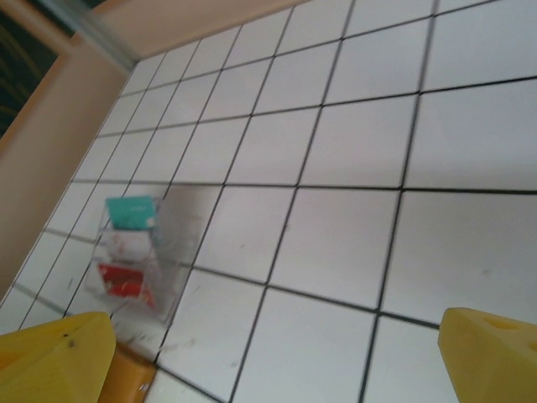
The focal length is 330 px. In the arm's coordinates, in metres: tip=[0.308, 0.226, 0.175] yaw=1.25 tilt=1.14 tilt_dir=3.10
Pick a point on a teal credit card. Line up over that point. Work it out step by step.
Teal credit card: pixel (131, 213)
Where the gripper would land: (406, 381)
Error right in the picture ≈ -0.232 m
Error up in the picture ≈ 0.168 m
Picture right, in the arm's axes = (cos(yaw), sin(yaw)) = (cos(1.25), sin(1.25)) = (0.315, 0.949)
Picture up, in the arm's axes = (-sin(yaw), cos(yaw)) = (-0.949, 0.315)
Move = error right × picture right + error up × picture up = -0.232 × (0.315, 0.949) + 0.168 × (-0.949, 0.315) = (-0.233, -0.167) m
New position = tip + move = (0.308, 0.226) + (-0.233, -0.167) = (0.075, 0.059) m
Length of the move = √((-0.233)² + (-0.167)²) = 0.287 m
Lined up already (within 0.02 m)? 0.287 ≥ 0.02, so no
